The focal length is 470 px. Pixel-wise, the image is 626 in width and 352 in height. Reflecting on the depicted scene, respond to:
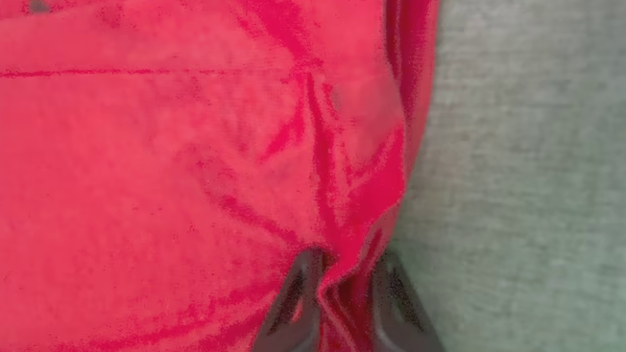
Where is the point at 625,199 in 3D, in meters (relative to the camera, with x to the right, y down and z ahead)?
(0.045, 0.003, 0.064)

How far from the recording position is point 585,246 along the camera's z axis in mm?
67

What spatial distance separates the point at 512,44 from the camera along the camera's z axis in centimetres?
7.0

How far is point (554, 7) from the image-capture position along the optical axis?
0.220 feet

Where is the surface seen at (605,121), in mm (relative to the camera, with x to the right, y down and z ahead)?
(41, -8, 64)

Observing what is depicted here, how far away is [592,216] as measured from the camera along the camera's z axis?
67mm

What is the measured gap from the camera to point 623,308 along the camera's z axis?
0.216 feet

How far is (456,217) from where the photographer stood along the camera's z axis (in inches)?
3.05

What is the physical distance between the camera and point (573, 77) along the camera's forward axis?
6.6 cm

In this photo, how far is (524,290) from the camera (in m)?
0.07

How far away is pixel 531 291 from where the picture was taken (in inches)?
2.81
